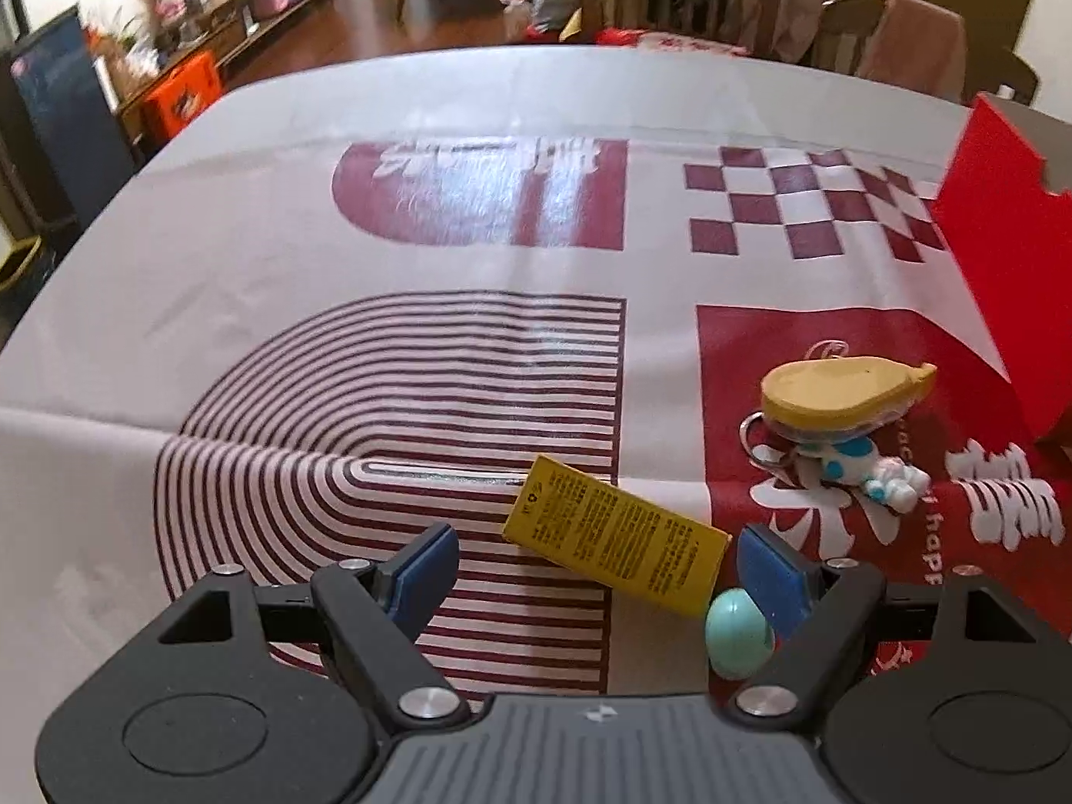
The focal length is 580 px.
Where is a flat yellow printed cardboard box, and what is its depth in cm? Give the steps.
Position in the image: (614, 535)
Edge pixels: (517, 496), (715, 580)
Size in the image = √((715 − 517)² + (580 − 496)²) = 215 px
Physical size ≈ 7.0 cm
Distance from the camera = focal length × physical size ÷ size in the image = 580 × 7.0 ÷ 215 = 18.9 cm
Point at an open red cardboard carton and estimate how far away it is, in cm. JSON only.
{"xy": [1043, 283], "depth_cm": 23.8}
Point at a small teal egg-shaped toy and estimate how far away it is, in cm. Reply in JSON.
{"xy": [737, 633], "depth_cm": 16.5}
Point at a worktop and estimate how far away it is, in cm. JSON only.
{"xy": [221, 252], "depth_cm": 31.7}
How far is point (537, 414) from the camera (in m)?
0.250
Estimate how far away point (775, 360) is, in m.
0.272
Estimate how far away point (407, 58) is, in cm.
50.2
